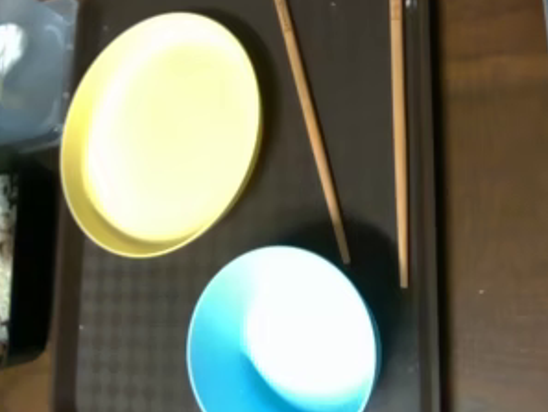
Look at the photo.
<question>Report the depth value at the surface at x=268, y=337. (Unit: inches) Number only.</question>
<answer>15.1</answer>
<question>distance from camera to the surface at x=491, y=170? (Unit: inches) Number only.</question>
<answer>13.5</answer>
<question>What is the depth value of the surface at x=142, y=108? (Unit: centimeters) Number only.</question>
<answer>47.0</answer>
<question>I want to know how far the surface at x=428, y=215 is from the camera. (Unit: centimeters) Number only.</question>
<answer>35.0</answer>
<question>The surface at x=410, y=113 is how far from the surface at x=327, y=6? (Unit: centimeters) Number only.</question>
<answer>10.1</answer>
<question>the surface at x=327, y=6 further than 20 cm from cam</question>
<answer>yes</answer>
